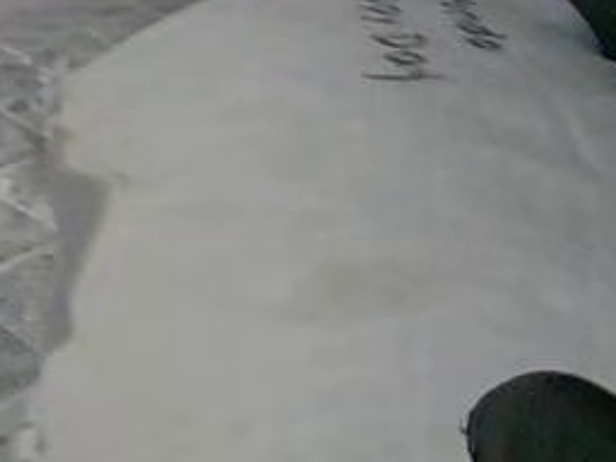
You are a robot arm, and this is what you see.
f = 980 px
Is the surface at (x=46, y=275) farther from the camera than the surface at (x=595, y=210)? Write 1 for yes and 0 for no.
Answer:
1
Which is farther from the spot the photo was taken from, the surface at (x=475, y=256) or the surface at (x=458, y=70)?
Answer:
The surface at (x=458, y=70)
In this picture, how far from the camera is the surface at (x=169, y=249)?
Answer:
0.381 meters
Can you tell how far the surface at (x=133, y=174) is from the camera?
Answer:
0.443 meters
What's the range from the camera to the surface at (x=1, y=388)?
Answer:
0.486 meters
